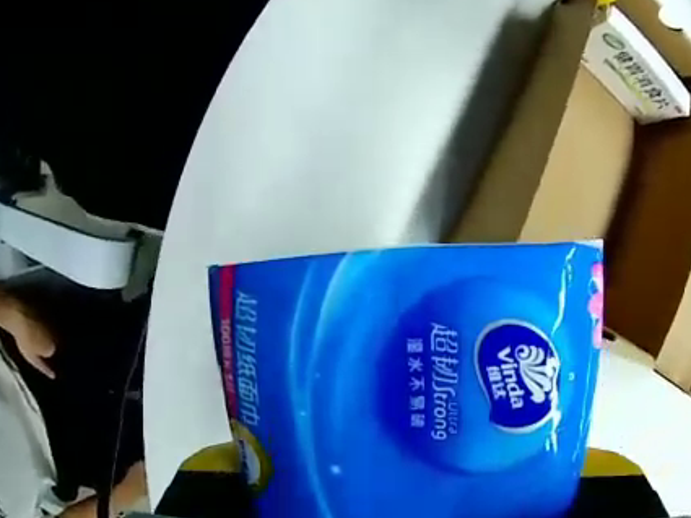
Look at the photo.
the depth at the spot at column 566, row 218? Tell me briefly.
In this image, the depth of the spot at column 566, row 218 is roughly 23.4 cm.
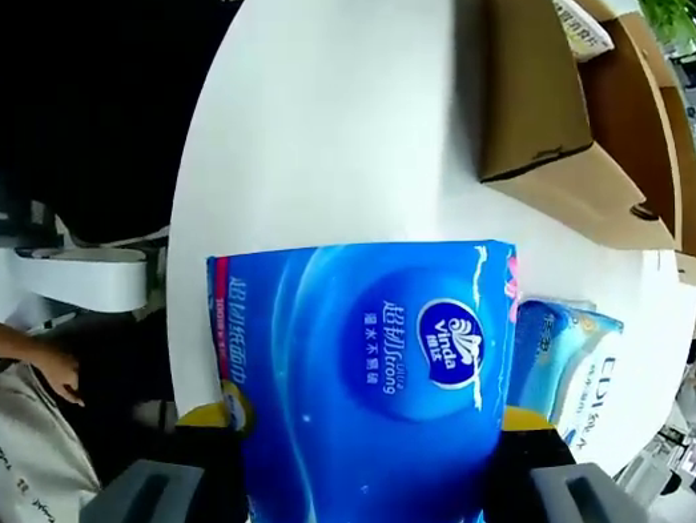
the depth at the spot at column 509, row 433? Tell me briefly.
In this image, the depth of the spot at column 509, row 433 is roughly 6.9 cm.
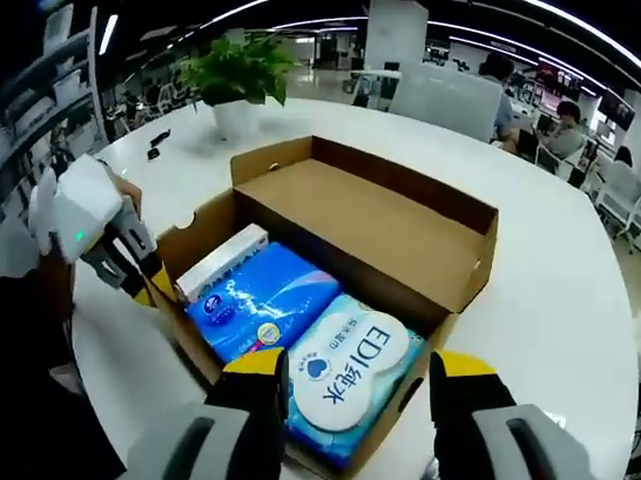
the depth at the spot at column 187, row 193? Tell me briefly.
In this image, the depth of the spot at column 187, row 193 is roughly 57.1 cm.
